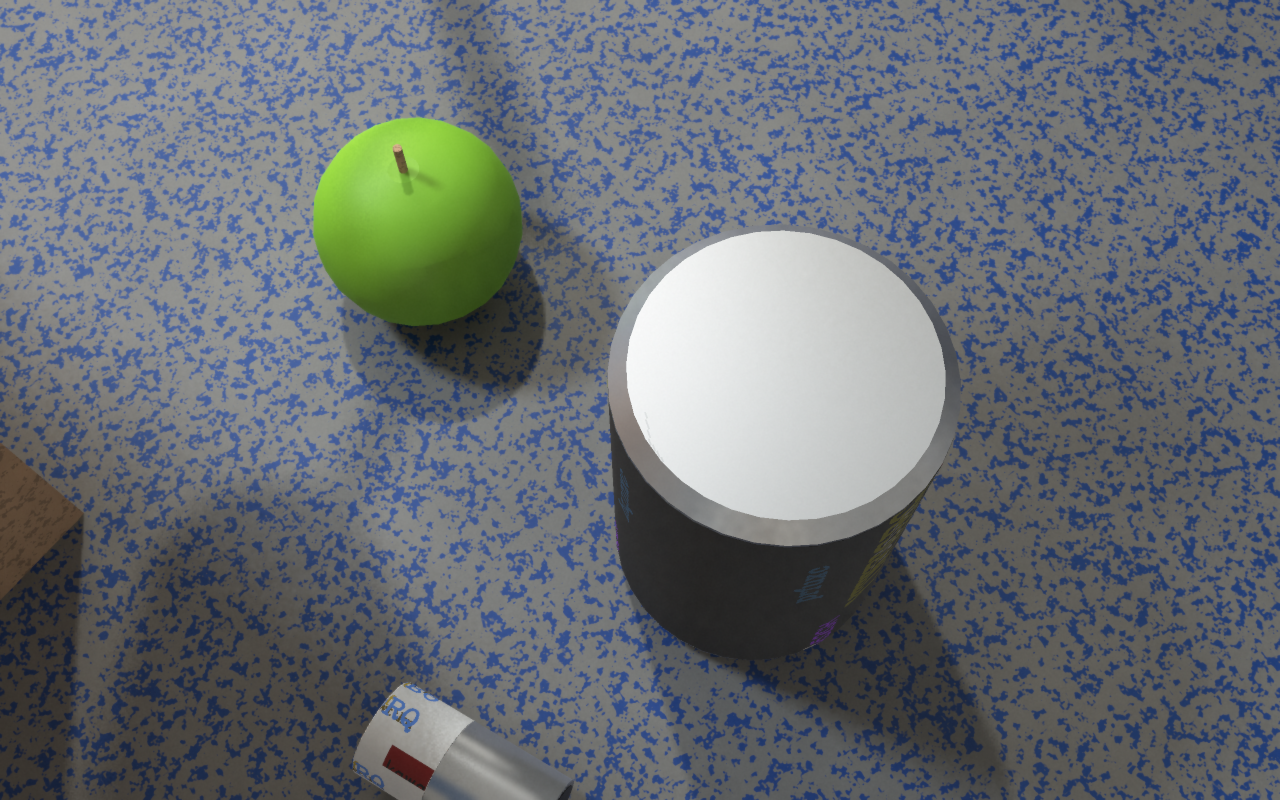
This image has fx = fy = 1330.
Given point (1126, 140) and the can at pixel (772, 433), return the one farther from the camera.
Options: the can at pixel (772, 433) | point (1126, 140)
point (1126, 140)
How much more distant than point (1089, 645) is point (1191, 6)?
Options: 0.18 m | 0.09 m | 0.37 m | 0.75 m
0.09 m
point (705, 523) further than 0.1 m from cam
Options: No | Yes
Yes
